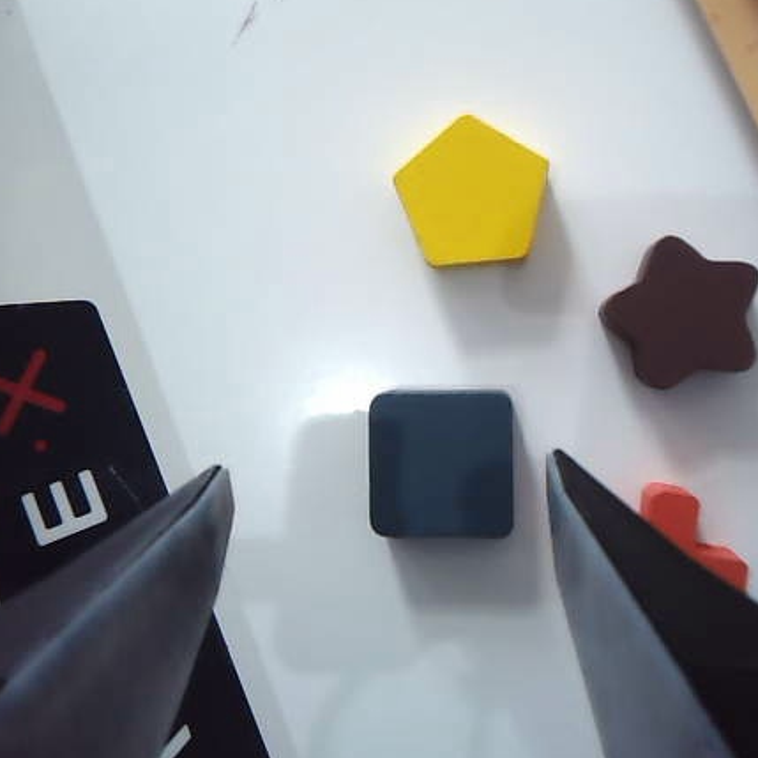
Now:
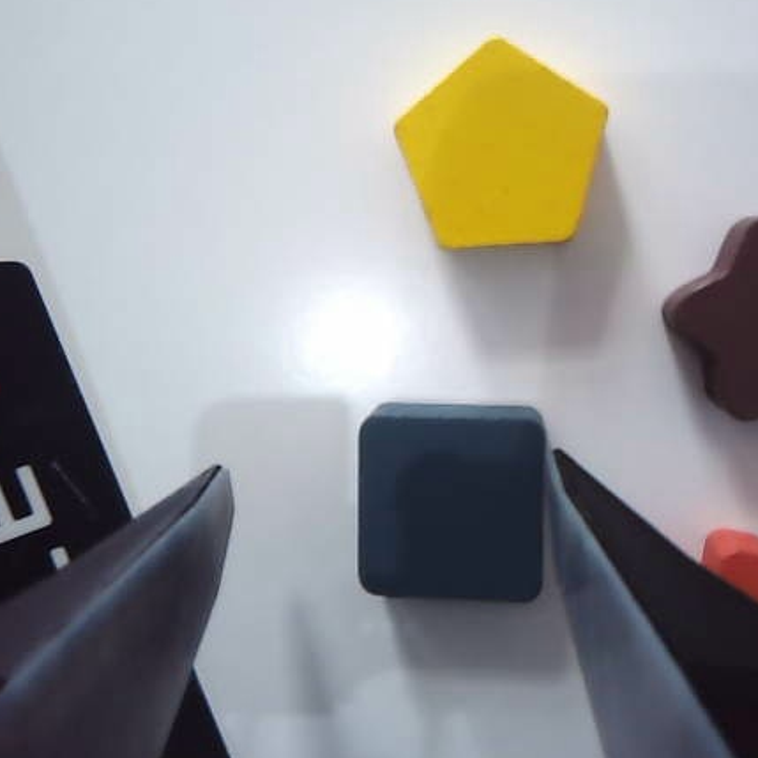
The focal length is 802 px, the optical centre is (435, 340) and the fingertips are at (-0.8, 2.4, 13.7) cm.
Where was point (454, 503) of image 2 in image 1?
[444, 459]
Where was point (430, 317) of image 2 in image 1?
[421, 319]
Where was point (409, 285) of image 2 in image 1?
[405, 296]
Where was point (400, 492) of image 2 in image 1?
[402, 454]
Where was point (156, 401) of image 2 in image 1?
[210, 397]
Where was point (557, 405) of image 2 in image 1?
[523, 386]
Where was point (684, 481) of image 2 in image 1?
[622, 443]
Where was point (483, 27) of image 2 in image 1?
[457, 107]
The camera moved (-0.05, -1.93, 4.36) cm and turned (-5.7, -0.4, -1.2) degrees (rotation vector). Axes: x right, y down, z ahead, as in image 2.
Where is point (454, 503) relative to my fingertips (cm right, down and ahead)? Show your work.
In image 1: (444, 459)
Lens distortion: small
Corrected for the turn = (444, 459) rotated by (5.7, 0.4, 1.2) degrees = (448, 379)
Parallax in y = 379 - 503 = -124 px
Pixels from centre = 379 - 340 = 39 px
Depth = (focal length × move down - pixels from centre × move ahead) / parallax = (802 × (-1.93) - 39 × 4.36) / (-124) = (-1547.86 - 170.04) / (-124) = -1717.9 / (-124) = 13.9 cm
Right of the camera = (x - centre x) × depth / focal length = (454 - 435) × 13.9 / 802 = 0.3 cm
Down from the camera = (y - centre y) × depth / focal length = (503 - 340) × 13.9 / 802 = 2.8 cm
From the fingertips = (right, down, depth) - fingertips = (0.3, 2.8, 13.9) - (-0.8, 2.4, 13.7) = (1.1, 0.4, 0.2) cm
Is that point where the fingertips would close? yes
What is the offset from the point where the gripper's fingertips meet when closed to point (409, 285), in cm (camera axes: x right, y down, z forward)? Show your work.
In image 1: (405, 296)
Lens distortion: small
Corrected for the turn = (405, 296) rotated by (5.7, 0.4, 1.2) degrees = (412, 215)
Parallax in y = 215 - 285 = -70 px
Pixels from centre = 215 - 340 = -125 px
Depth = (focal length × move down - pixels from centre × move ahead) / parallax = (802 × (-1.93) - (-125) × 4.36) / (-70) = (-1547.86 - (-545)) / (-70) = -1002.86 / (-70) = 14.3 cm
Right of the camera = (x - centre x) × depth / focal length = (409 - 435) × 14.3 / 802 = -0.5 cm
Down from the camera = (y - centre y) × depth / focal length = (285 - 340) × 14.3 / 802 = -1.0 cm
From the fingertips = (right, down, depth) - fingertips = (-0.5, -1.0, 14.3) - (-0.8, 2.4, 13.7) = (0.3, -3.4, 0.6) cm
Is that point where the fingertips would close? no
